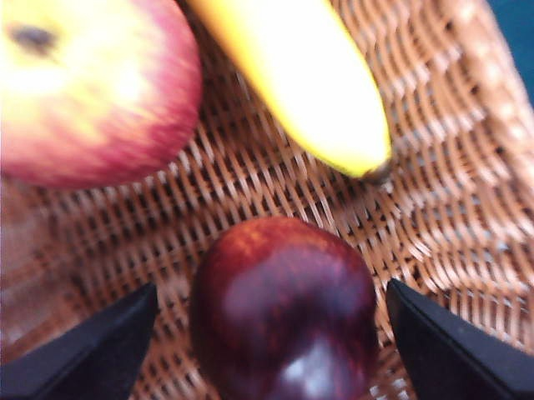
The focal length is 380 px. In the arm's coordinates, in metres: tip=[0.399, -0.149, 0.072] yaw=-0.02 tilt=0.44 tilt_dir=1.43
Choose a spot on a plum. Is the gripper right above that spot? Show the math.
Plum: pixel (284, 308)
Going straight down, the gripper lands at: (276, 291)
Error right in the image ≈ 0.000 m
Error up in the image ≈ -0.002 m
Image right, in the arm's axes = (cos(yaw), sin(yaw)) = (cos(-0.02), sin(-0.02)) = (1.000, -0.020)
Image up, in the arm's axes = (-sin(yaw), cos(yaw)) = (0.020, 1.000)
Move = error right × image right + error up × image up = 0.000 × (1.000, -0.020) + (-0.002) × (0.020, 1.000) = (0.000, -0.002) m
New position = tip + move = (0.399, -0.149) + (0.000, -0.002) = (0.399, -0.151) m
Length of the move = √(0.000² + (-0.002)²) = 0.002 m
Lined up (within 0.02 m)? 0.002 < 0.02, so yes
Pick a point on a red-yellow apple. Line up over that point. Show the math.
Red-yellow apple: pixel (92, 92)
Going straight down, the gripper lands at: (276, 291)
Error right in the image ≈ -0.046 m
Error up in the image ≈ 0.053 m
Image right, in the arm's axes = (cos(yaw), sin(yaw)) = (cos(-0.02), sin(-0.02)) = (1.000, -0.020)
Image up, in the arm's axes = (-sin(yaw), cos(yaw)) = (0.020, 1.000)
Move = error right × image right + error up × image up = -0.046 × (1.000, -0.020) + 0.053 × (0.020, 1.000) = (-0.045, 0.054) m
New position = tip + move = (0.399, -0.149) + (-0.045, 0.054) = (0.354, -0.095) m
Length of the move = √((-0.045)² + 0.054²) = 0.070 m
Lined up to begin with (within 0.02 m)? 0.070 ≥ 0.02, so no
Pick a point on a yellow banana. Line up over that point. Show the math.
Yellow banana: pixel (301, 83)
Going straight down, the gripper lands at: (276, 291)
Error right in the image ≈ 0.008 m
Error up in the image ≈ 0.066 m
Image right, in the arm's axes = (cos(yaw), sin(yaw)) = (cos(-0.02), sin(-0.02)) = (1.000, -0.020)
Image up, in the arm's axes = (-sin(yaw), cos(yaw)) = (0.020, 1.000)
Move = error right × image right + error up × image up = 0.008 × (1.000, -0.020) + 0.066 × (0.020, 1.000) = (0.009, 0.066) m
New position = tip + move = (0.399, -0.149) + (0.009, 0.066) = (0.408, -0.083) m
Length of the move = √(0.009² + 0.066²) = 0.067 m
Lined up to begin with (within 0.02 m)? 0.067 ≥ 0.02, so no
